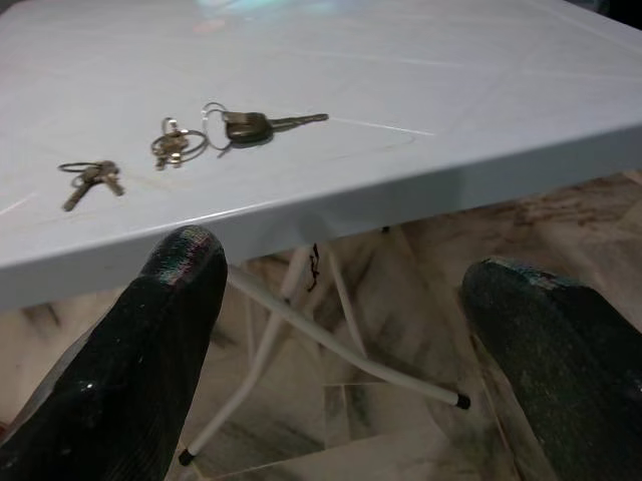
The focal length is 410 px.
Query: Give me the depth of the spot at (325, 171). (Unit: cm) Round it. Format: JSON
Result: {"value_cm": 26}
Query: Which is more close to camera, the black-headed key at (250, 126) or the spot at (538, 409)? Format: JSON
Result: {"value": "spot at (538, 409)"}
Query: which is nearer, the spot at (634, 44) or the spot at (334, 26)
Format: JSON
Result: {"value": "spot at (634, 44)"}
